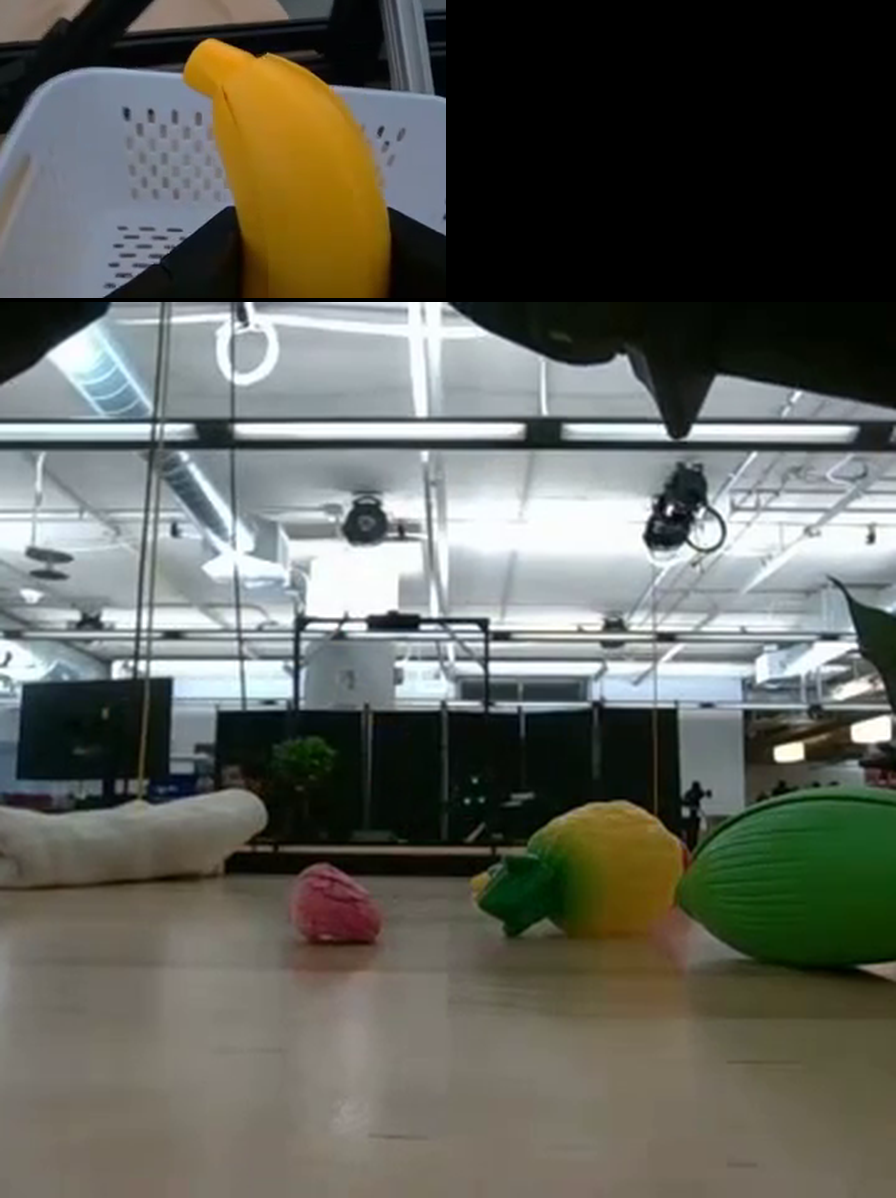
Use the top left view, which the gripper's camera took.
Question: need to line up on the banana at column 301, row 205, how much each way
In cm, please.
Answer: left: 0.4; up: 1.8

